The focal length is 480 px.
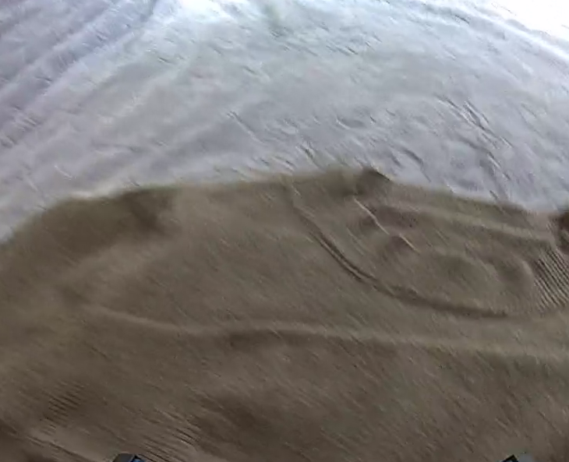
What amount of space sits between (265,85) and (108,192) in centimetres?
16.9

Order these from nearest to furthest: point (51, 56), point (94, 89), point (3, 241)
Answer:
1. point (3, 241)
2. point (94, 89)
3. point (51, 56)

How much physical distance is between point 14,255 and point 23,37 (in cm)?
55.3

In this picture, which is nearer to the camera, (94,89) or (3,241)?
(3,241)

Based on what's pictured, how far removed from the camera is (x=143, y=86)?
0.468 metres

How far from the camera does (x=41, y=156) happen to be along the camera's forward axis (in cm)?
37.4

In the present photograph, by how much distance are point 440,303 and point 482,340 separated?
0.025m

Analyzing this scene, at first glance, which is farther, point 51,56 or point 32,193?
point 51,56

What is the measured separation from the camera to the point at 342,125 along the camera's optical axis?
318 millimetres

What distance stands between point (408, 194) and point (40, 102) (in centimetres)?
44.9

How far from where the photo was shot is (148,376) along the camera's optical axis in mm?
179

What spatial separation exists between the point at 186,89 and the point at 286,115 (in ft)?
0.447

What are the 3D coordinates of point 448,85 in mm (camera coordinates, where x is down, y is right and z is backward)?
(-123, 128, -361)

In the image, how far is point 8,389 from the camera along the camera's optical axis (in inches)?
7.10

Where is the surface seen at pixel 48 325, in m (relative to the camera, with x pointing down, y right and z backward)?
(0.041, -0.116, -0.211)

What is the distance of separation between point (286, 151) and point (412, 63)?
18.4 centimetres

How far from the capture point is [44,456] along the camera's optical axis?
0.504 feet

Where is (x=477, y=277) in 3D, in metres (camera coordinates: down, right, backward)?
(0.019, 0.086, -0.201)

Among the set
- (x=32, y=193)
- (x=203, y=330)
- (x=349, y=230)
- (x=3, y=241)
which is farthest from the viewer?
(x=32, y=193)

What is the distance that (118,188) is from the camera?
30.1 cm

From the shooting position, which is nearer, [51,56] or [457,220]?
[457,220]

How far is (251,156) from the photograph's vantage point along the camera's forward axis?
303 mm

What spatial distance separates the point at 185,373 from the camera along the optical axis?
17.8 centimetres
